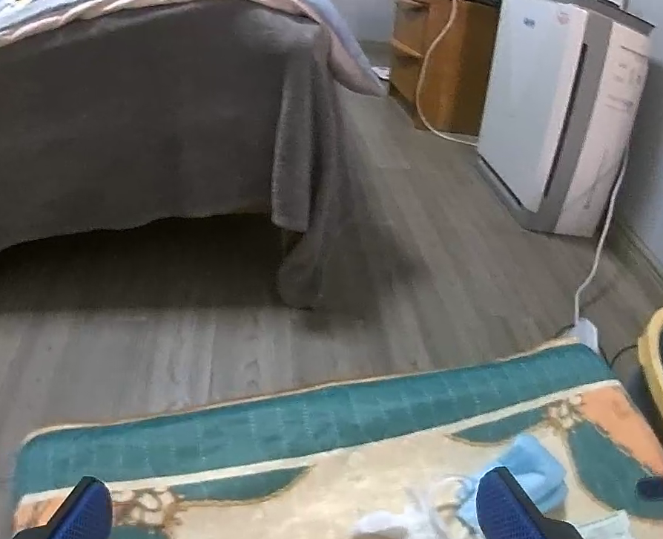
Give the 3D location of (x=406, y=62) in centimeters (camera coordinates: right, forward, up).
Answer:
(29.0, 160.1, 79.2)

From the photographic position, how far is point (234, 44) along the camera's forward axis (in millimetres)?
573

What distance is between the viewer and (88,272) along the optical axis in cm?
80.0

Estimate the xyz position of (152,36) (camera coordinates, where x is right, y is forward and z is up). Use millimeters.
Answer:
(-242, 559, 344)

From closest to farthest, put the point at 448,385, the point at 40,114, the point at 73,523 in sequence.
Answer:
the point at 73,523 → the point at 448,385 → the point at 40,114

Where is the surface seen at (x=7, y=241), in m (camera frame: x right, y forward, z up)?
(-0.579, 0.680, 0.076)

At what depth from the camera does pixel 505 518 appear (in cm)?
8.8

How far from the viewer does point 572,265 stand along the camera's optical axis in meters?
0.956

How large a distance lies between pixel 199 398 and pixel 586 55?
0.992m

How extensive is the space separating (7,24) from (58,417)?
0.638 meters

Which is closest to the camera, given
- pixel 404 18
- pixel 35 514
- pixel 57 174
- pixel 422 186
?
pixel 35 514

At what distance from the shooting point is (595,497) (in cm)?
27.1

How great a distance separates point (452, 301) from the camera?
2.652 ft

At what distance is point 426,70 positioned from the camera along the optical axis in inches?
56.74

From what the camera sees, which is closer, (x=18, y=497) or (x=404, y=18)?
(x=18, y=497)

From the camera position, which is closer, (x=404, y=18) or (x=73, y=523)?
(x=73, y=523)

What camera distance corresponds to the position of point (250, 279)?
2.658 feet

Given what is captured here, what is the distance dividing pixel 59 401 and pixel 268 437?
45.3 cm

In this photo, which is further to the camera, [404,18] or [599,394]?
[404,18]

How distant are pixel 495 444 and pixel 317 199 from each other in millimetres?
476

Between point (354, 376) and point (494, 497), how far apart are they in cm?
56.4

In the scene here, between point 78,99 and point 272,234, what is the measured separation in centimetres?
47.3

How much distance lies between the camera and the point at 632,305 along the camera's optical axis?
2.837 feet
